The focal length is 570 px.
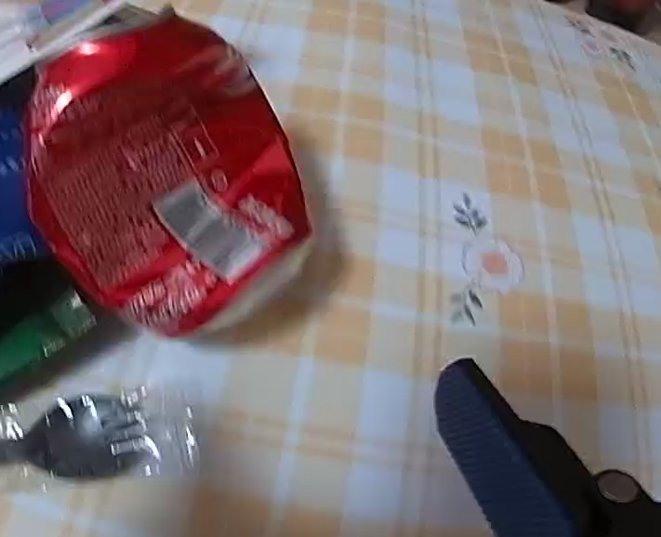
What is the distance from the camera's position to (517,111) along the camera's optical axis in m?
0.32

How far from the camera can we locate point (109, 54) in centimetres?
14.6

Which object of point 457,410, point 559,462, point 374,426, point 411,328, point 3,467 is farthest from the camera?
point 411,328

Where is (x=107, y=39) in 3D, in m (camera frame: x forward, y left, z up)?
(0.146, 0.062, 0.066)

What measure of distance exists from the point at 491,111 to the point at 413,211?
10.0cm

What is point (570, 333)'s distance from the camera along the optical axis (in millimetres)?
237

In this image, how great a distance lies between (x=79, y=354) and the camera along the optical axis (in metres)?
0.19

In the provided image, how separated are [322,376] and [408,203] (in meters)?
0.10

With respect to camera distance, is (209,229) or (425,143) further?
(425,143)

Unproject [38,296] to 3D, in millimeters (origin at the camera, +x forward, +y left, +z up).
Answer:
(174, 97, -11)

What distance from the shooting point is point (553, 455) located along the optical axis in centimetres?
8.6

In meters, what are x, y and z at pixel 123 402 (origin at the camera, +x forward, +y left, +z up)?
(0.181, 0.068, -0.047)

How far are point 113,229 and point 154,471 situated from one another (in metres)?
0.08

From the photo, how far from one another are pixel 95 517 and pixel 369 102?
23.5 centimetres

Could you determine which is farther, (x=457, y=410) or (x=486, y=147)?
(x=486, y=147)

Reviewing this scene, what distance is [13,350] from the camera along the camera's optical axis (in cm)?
16.4

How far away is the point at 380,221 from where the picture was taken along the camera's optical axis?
25.1 cm

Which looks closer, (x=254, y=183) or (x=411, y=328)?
(x=254, y=183)

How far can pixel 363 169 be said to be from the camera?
26.6cm

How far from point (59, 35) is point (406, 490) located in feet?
0.68

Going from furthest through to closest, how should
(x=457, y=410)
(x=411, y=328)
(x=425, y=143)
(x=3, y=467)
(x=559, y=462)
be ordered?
(x=425, y=143)
(x=411, y=328)
(x=3, y=467)
(x=457, y=410)
(x=559, y=462)

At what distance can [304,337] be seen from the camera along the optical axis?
0.21 m

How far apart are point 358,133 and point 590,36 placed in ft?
0.86
